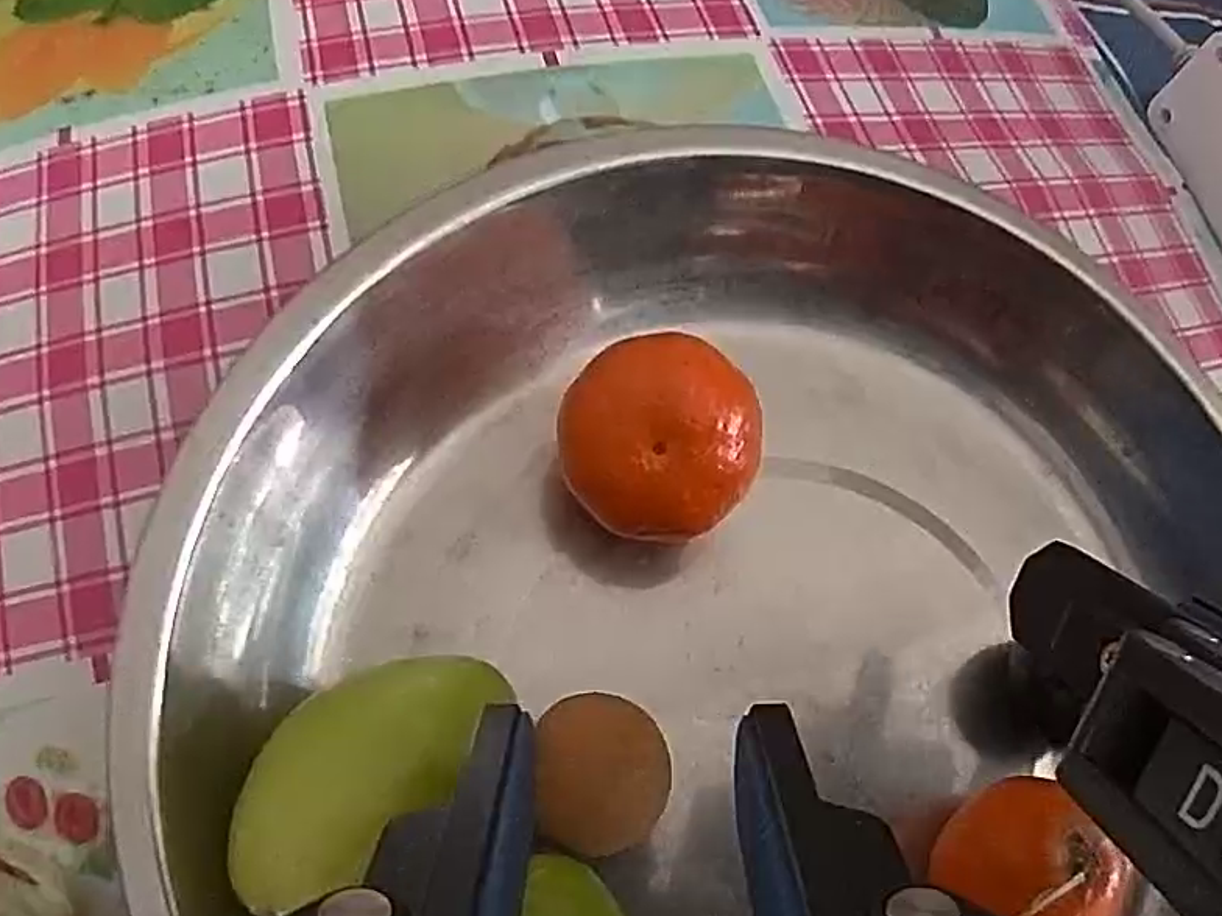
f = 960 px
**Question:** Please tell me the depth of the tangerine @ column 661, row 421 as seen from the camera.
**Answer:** approximately 6 inches

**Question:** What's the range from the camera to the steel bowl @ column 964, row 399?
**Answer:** approximately 8 inches

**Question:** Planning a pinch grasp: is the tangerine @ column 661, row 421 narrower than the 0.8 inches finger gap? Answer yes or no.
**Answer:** no

